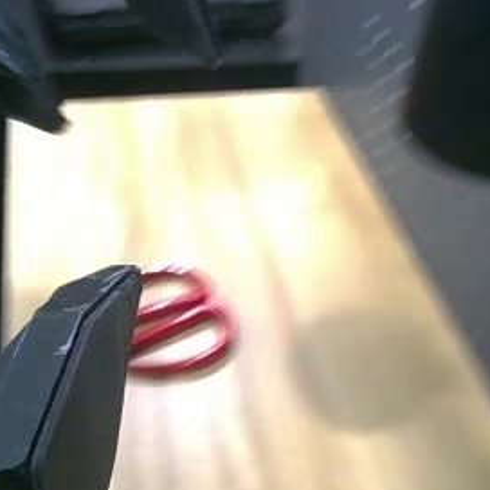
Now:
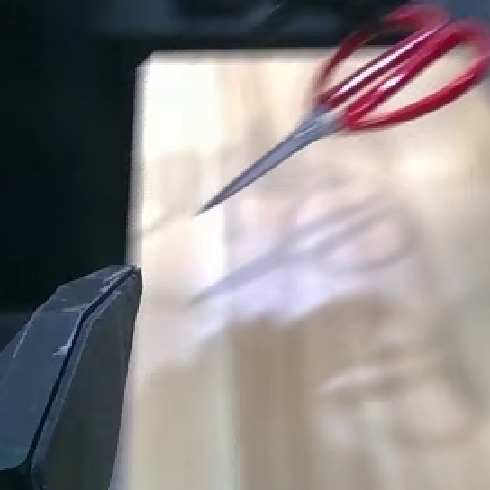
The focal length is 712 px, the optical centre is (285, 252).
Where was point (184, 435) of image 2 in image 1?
hidden
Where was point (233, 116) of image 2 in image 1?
[100, 159]
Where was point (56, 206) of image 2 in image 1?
out of view
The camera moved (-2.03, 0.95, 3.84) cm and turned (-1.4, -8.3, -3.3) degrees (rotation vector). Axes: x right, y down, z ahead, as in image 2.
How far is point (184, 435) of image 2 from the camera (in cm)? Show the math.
In image 1: hidden, so can't triangulate
Depth by eye ≈ 34.8 cm
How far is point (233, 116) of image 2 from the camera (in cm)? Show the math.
In image 1: (100, 159)
Lens distortion: small
With the camera's turn undone = (100, 159) rotated by (1.4, 8.3, 3.3) degrees = (212, 137)
Shift in x = 212 - 233 = -21 px
Pixels from centre = 212 - 285 = -73 px
Depth = (focal length · move right - pixels from centre · move ahead) / shift = (712 · (-2.03) - (-73) · 3.84) / (-21) = (-1445.36 - (-280.32)) / (-21) = -1165.04 / (-21) = 55.5 cm
